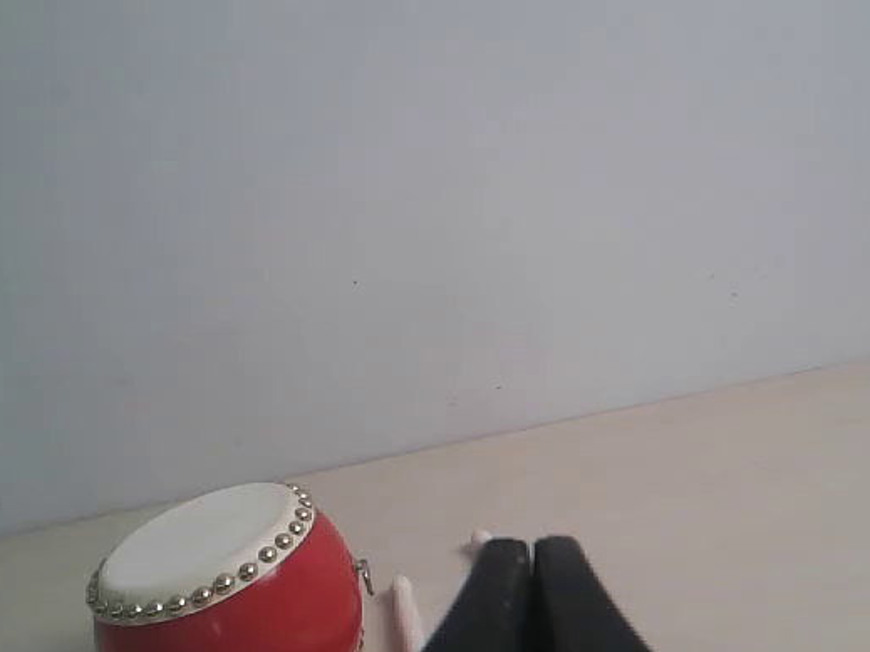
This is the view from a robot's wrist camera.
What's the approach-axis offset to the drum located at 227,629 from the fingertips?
around 24.2 cm
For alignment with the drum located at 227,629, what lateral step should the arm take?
left by 14.6 cm
